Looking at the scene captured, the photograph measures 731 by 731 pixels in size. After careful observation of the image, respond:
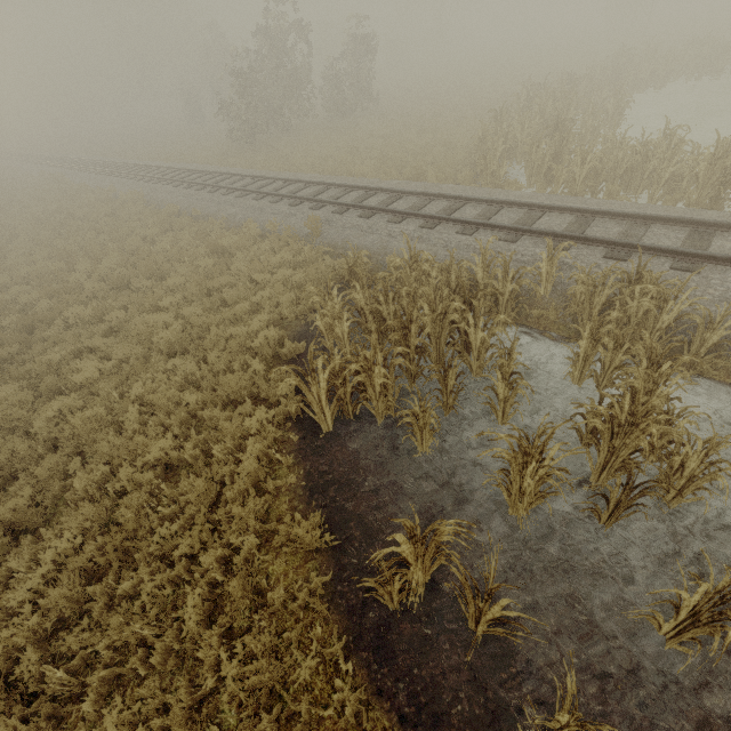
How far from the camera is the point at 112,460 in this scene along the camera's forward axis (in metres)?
6.80

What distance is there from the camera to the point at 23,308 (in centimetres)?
1238

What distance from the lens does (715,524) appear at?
4695mm

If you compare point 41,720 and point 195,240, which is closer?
point 41,720

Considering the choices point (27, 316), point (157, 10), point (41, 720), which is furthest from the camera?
point (157, 10)

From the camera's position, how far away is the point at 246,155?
2448cm

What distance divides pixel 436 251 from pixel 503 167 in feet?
23.4

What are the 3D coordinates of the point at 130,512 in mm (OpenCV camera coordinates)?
(-3705, 2317, 5770)

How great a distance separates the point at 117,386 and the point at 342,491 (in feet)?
19.7

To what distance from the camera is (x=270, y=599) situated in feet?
15.3

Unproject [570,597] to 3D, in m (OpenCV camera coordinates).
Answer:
(2.44, 2.76, 4.34)

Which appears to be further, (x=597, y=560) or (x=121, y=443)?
(x=121, y=443)

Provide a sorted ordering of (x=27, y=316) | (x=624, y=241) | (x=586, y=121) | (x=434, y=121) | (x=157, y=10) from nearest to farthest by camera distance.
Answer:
(x=624, y=241), (x=27, y=316), (x=586, y=121), (x=434, y=121), (x=157, y=10)

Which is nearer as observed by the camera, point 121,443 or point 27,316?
point 121,443

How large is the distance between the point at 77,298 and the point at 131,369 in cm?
545

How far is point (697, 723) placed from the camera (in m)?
3.48

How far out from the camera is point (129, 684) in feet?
14.3

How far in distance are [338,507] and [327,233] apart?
921 cm

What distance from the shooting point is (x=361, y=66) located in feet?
82.5

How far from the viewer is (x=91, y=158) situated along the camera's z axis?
33.0 m
